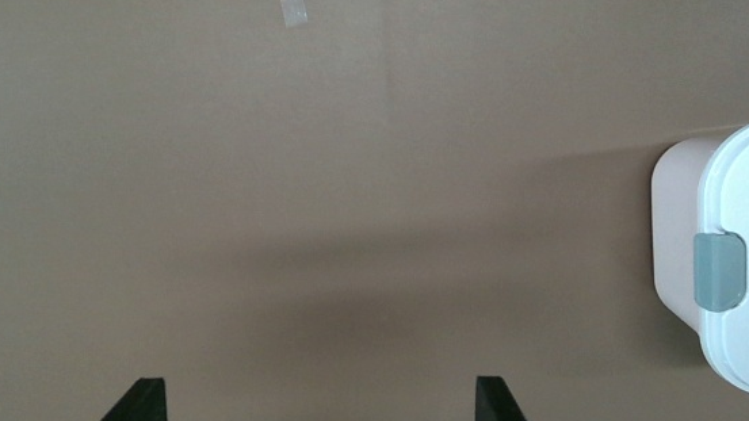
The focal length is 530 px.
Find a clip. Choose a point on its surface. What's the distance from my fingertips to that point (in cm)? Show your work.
Where the fingertips would meet: at (322, 389), depth ~ 16.4 cm
Clip: at (715, 271), depth ~ 42.7 cm
Ahead = object depth - fingertip depth = 42.7 - 16.4 = 26.3 cm
Right of the fingertips ~ 30.7 cm
Down from the fingertips ~ 0.4 cm
Distance = sqrt(ahead**2 + right**2 + down**2) = sqrt(26.3**2 + 30.7**2 + 0.4**2) = 40.4 cm
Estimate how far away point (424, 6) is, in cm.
54.2
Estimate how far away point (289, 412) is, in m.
0.620
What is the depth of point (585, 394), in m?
0.604
